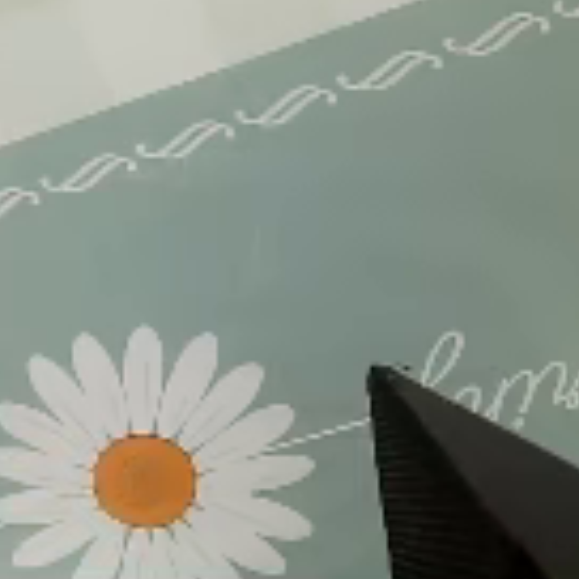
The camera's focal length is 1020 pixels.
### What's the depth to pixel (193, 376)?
I'd estimate 36.2 centimeters.

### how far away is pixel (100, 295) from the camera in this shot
It's roughly 35.3 centimeters from the lens.

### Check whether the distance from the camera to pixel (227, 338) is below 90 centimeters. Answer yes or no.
yes

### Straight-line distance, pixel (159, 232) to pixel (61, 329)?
The distance is about 5.0 centimeters.

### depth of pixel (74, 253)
Somewhere near 34.8 centimeters.

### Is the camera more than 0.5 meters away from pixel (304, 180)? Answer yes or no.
no

